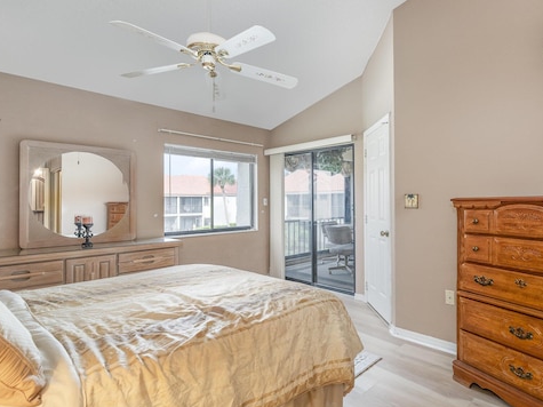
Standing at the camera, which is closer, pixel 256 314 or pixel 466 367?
pixel 256 314

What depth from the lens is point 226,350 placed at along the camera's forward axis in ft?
4.38

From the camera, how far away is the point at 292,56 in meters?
3.44

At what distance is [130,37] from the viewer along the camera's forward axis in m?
2.83

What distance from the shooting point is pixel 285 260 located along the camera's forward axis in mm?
5141

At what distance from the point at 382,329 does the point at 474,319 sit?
121 centimetres

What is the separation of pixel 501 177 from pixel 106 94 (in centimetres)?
390

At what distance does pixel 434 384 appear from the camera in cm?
216

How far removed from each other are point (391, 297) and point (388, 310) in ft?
0.72

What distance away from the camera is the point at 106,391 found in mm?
1061

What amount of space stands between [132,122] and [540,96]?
3926 millimetres

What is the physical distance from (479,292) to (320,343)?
1.17m

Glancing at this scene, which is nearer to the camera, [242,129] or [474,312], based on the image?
[474,312]

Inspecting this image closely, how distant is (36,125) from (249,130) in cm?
262

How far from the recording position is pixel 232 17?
278 cm

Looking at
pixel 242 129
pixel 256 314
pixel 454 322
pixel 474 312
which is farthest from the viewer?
pixel 242 129

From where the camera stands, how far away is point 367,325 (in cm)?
327

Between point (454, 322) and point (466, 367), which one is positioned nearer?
point (466, 367)

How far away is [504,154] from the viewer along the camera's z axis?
2.30 meters

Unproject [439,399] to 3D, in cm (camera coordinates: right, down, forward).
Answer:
(107, 124, 200)

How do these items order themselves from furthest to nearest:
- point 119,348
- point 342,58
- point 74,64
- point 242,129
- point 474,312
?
1. point 242,129
2. point 342,58
3. point 74,64
4. point 474,312
5. point 119,348

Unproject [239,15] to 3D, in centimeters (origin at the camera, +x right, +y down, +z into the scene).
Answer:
(-26, -161, 277)

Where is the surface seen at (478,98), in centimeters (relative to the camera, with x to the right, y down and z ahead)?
(164, -83, 242)
